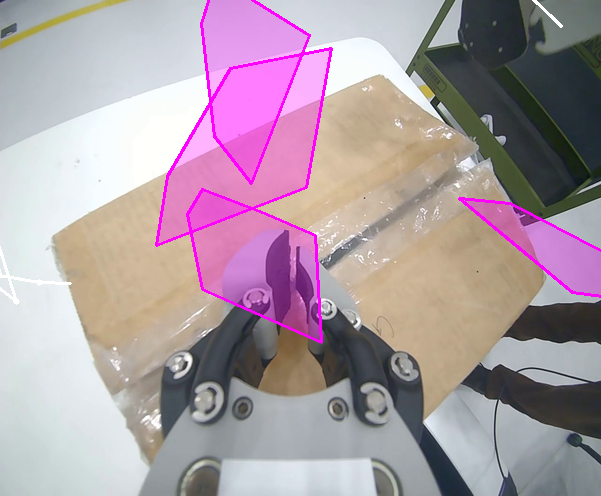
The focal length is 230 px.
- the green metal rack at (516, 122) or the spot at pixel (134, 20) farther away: The spot at pixel (134, 20)
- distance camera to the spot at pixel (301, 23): 133 centimetres
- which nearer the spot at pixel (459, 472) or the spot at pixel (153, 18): The spot at pixel (459, 472)
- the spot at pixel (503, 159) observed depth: 63 centimetres
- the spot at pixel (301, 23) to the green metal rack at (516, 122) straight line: 137 centimetres
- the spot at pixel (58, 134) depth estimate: 33 centimetres
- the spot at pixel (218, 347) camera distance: 7 centimetres
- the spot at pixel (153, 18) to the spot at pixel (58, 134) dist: 155 centimetres
